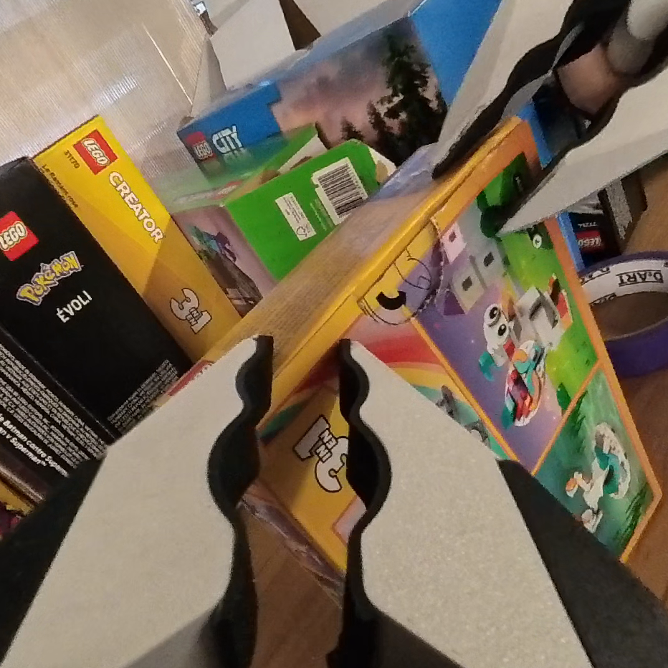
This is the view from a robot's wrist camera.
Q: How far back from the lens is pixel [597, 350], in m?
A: 0.233 m
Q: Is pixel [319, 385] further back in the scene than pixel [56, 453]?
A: nope
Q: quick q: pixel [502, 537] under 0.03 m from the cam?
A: nope
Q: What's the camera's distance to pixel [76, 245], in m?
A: 0.341 m
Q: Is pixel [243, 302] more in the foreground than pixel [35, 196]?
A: nope
